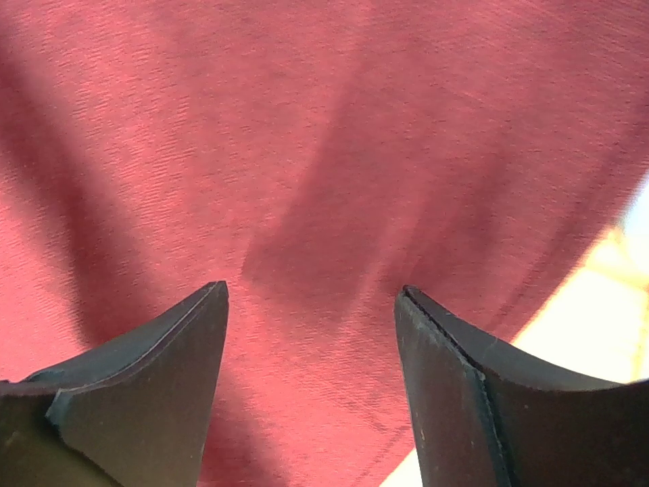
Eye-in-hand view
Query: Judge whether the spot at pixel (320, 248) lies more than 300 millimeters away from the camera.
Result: no
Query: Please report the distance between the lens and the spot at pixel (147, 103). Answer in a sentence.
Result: The camera's distance to the spot at pixel (147, 103) comes out to 147 millimeters.
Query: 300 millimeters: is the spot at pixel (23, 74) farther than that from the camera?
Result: no
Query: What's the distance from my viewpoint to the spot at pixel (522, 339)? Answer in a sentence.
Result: The camera's distance to the spot at pixel (522, 339) comes out to 152 millimeters.
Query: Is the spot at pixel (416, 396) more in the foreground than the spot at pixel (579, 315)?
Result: yes
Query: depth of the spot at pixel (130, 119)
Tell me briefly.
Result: The depth of the spot at pixel (130, 119) is 150 millimeters.
